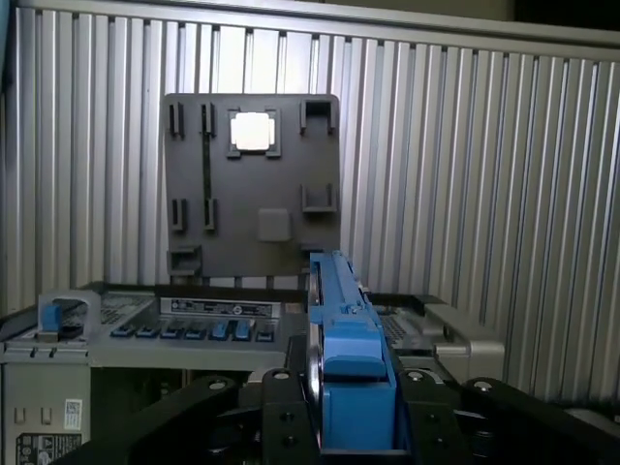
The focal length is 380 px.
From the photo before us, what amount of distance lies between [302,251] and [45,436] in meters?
0.296

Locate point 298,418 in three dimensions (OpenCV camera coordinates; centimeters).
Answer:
(-0.3, 4.3, 9.1)

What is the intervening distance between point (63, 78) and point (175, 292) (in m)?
0.280

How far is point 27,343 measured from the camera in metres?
0.296

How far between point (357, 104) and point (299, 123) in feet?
0.253

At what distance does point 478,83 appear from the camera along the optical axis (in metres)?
0.472

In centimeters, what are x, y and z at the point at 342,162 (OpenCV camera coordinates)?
(3.9, -9.1, 46.8)

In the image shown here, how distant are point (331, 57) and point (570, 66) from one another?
301 millimetres

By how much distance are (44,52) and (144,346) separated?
0.372m

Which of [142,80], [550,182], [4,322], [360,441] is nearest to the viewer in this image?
[360,441]

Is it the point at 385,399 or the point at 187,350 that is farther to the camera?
the point at 187,350

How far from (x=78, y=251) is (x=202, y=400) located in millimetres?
437

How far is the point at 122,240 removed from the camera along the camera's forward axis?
45.8 centimetres

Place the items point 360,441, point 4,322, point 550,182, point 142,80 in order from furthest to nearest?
point 550,182, point 142,80, point 4,322, point 360,441

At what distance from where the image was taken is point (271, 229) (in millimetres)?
463

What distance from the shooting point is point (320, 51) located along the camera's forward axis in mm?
457

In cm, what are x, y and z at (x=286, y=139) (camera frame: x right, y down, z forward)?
(-2.9, -11.5, 45.4)

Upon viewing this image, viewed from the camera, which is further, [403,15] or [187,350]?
[403,15]

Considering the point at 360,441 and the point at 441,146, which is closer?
the point at 360,441

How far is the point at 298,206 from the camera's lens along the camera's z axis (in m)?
0.462

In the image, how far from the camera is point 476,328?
352mm

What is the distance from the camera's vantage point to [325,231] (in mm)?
470

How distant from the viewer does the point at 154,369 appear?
436 millimetres
